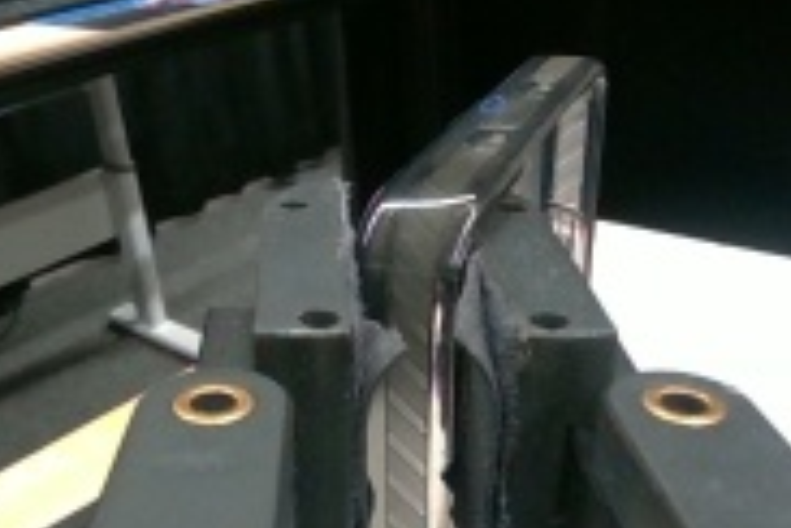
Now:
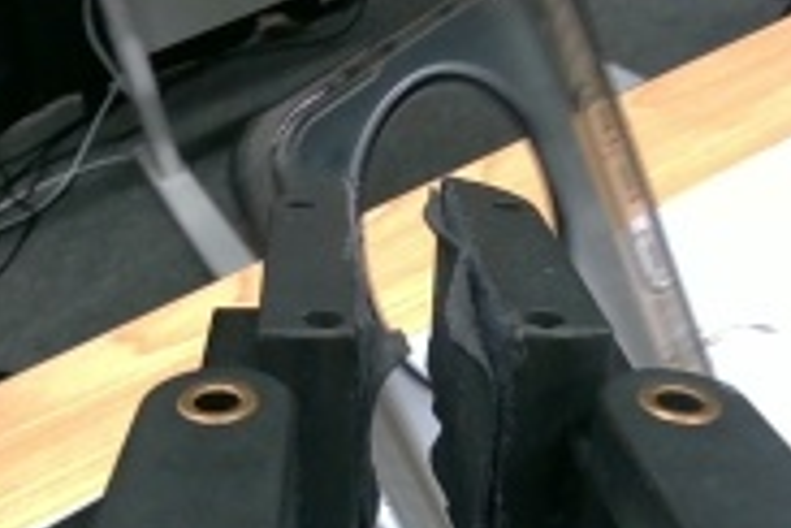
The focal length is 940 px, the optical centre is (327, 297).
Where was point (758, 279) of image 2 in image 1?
out of view
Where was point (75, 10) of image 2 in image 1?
out of view
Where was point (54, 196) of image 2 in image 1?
out of view
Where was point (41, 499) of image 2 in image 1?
out of view
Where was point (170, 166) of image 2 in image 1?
out of view
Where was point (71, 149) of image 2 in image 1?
out of view
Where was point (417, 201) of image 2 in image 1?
out of view
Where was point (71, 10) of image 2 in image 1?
out of view
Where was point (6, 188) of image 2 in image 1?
out of view
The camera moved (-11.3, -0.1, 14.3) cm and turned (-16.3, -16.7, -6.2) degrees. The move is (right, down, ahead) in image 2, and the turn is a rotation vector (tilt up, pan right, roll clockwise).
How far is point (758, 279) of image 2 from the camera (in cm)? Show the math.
Same point in image 1: out of view, so can't triangulate
Estimated depth ~ 31.3 cm
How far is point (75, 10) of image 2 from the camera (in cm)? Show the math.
Same point in image 1: out of view, so can't triangulate
Estimated depth ~ 182.7 cm
